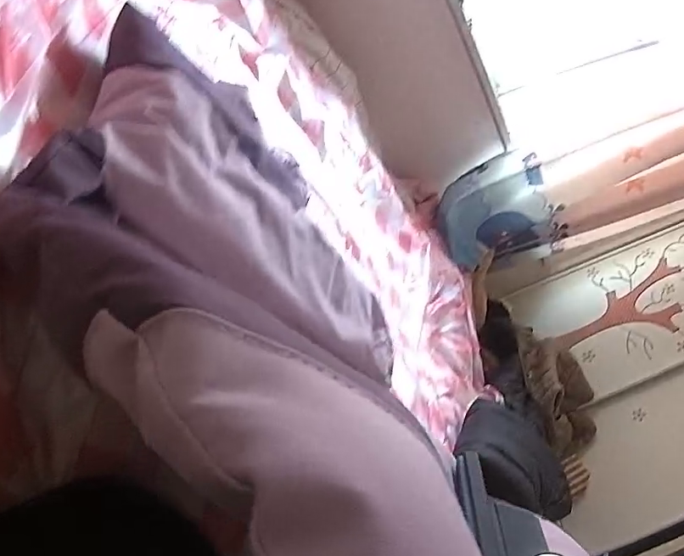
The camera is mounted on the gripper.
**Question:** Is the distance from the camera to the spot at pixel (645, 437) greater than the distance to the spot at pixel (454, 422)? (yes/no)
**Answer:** Yes

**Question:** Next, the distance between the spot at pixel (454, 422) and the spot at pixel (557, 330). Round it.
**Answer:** 1.2 m

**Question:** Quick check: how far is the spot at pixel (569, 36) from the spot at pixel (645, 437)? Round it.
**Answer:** 1.5 m

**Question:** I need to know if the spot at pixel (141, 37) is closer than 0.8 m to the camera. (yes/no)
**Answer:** Yes

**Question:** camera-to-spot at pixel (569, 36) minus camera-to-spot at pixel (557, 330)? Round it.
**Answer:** -0.5 m

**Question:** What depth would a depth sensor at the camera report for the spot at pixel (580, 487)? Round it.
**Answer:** 1.7 m

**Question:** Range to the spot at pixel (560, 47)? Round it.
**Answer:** 1.6 m

